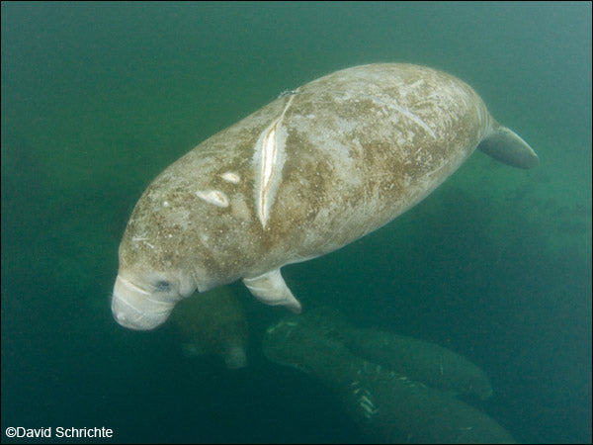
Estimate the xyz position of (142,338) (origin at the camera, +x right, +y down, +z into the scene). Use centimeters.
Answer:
(-307, 232, 625)

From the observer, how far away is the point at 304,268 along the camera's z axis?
6516mm

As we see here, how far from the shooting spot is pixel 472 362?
7164mm

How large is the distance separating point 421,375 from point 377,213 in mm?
5135

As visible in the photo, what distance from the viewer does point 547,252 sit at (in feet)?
28.9

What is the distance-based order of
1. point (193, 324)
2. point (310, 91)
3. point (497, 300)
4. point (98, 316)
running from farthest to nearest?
point (497, 300) → point (98, 316) → point (193, 324) → point (310, 91)

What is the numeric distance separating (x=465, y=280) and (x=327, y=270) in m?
3.44

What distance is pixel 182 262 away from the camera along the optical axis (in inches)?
89.2

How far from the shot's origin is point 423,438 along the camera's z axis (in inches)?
210

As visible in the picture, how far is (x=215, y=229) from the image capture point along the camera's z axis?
223 cm

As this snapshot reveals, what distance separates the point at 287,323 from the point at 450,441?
3.42 m

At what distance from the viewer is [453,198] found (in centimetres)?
830

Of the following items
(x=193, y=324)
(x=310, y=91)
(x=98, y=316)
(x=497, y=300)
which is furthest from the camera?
(x=497, y=300)

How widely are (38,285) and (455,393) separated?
9.22 meters

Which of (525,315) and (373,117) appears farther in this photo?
(525,315)

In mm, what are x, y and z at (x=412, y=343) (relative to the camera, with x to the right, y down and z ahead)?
(2412, 2515, 6488)

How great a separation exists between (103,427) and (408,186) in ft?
23.9

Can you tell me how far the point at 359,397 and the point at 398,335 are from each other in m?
1.54

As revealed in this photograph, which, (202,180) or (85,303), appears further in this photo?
(85,303)

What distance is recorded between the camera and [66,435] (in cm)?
615

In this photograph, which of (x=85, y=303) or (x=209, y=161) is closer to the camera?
(x=209, y=161)

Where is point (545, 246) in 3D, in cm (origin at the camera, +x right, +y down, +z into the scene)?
(705, 69, 886)

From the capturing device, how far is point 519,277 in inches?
311
